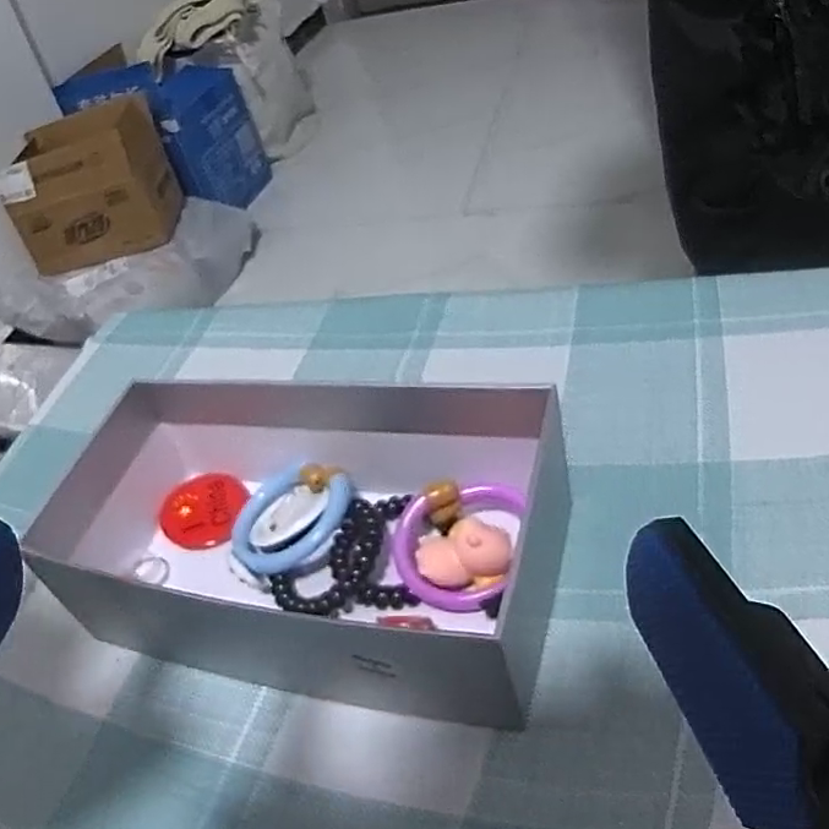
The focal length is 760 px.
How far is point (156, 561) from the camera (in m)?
0.311
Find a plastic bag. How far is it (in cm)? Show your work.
Location: (197, 266)
Opposite edges: (24, 329), (254, 228)
Size in pixels = √((254 − 24)² + (329 − 228)²) = 251 px
True size ≈ 44.9 cm
Depth = focal length × true size ÷ size in pixels = 760 × 44.9 ÷ 251 = 136.0 cm
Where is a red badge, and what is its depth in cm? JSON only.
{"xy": [197, 514], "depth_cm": 32.0}
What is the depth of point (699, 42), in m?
0.410
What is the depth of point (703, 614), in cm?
7.8
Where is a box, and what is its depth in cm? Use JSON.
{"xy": [88, 194], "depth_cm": 120.1}
